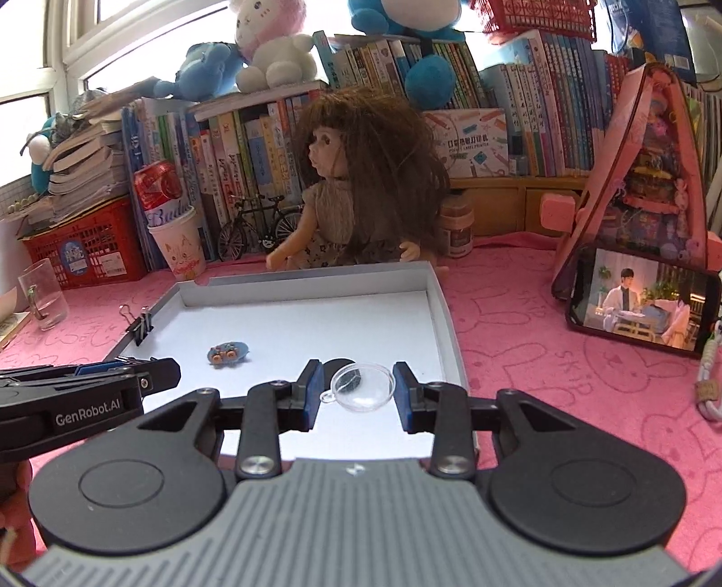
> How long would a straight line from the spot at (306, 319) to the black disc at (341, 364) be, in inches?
I get 3.5 in.
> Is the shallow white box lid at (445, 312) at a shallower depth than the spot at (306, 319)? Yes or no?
Yes
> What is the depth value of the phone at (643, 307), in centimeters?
22.0 cm or so.
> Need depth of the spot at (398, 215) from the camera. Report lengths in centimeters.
The depth is 34.8 cm.
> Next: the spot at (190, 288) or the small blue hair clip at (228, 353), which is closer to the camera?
Closer: the small blue hair clip at (228, 353)
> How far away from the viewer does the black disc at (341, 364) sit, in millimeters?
It's roughly 259 mm from the lens.
